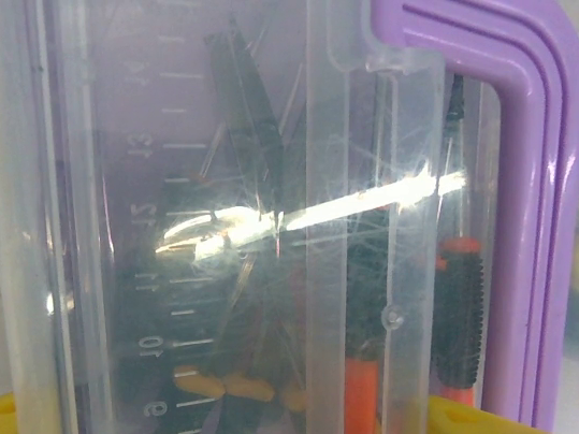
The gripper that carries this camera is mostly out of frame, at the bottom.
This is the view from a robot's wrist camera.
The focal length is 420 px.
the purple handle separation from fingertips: 3.9 inches
